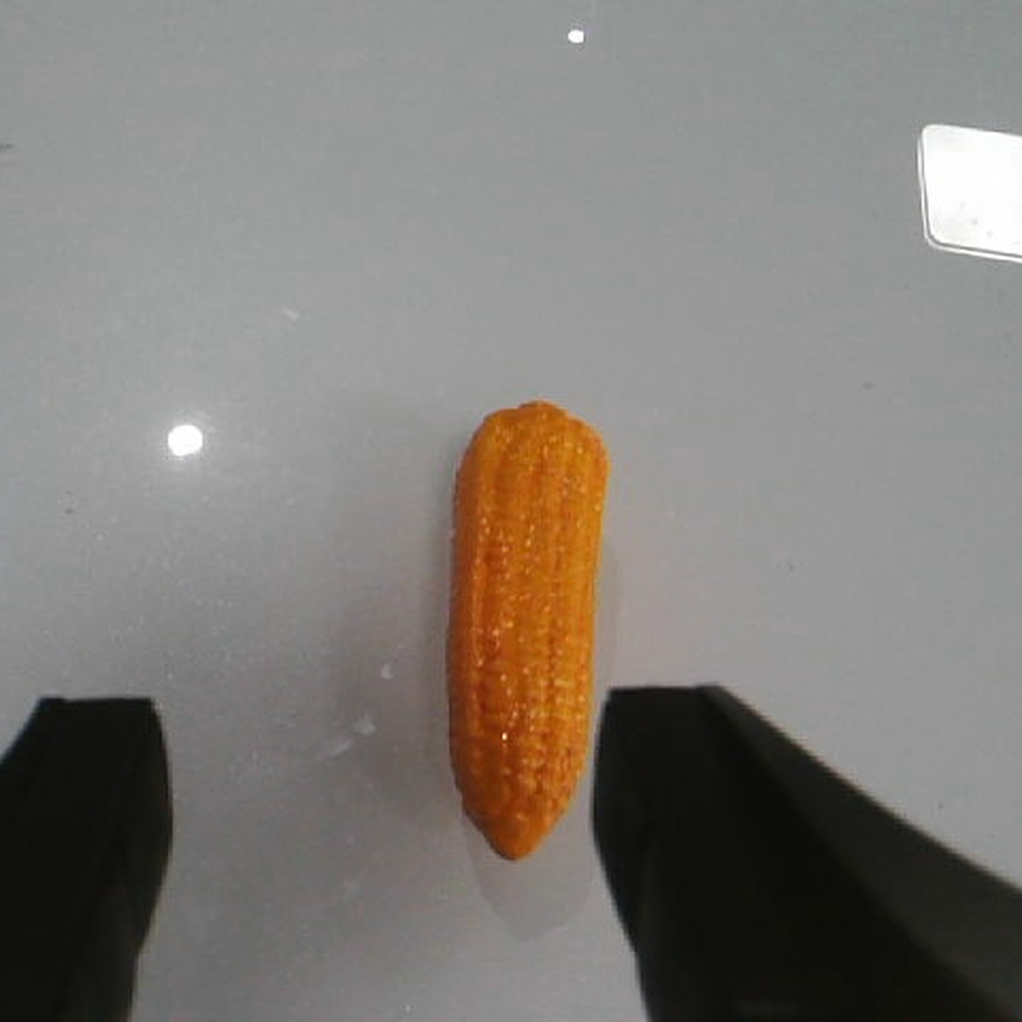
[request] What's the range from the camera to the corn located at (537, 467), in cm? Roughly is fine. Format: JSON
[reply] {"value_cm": 31}
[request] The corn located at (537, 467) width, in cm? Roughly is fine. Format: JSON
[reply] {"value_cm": 4}
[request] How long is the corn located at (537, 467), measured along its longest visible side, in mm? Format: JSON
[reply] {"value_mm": 133}
